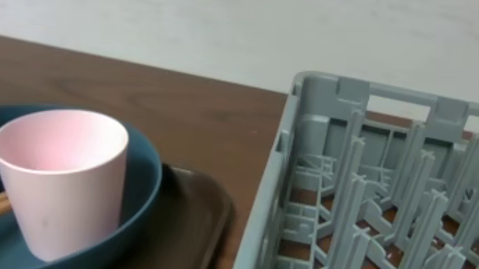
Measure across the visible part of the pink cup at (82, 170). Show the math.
True span ≈ 6.8 cm
Opposite edges: (10, 198), (126, 155)
Span in the image = √((126 - 10)² + (198 - 155)²) = 124 px
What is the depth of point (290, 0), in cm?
55.0
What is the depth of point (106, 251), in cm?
27.4
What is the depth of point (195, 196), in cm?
38.3
